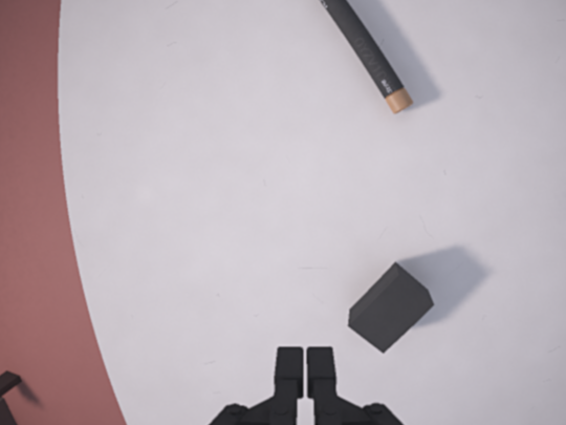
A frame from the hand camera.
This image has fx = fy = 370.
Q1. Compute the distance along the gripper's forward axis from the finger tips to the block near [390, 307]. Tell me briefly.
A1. About 7.1cm along the axis.

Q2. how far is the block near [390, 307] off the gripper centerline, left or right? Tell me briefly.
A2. 5.3cm to the right, more or less.

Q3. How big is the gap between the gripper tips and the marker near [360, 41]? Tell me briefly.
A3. approx 17.7cm

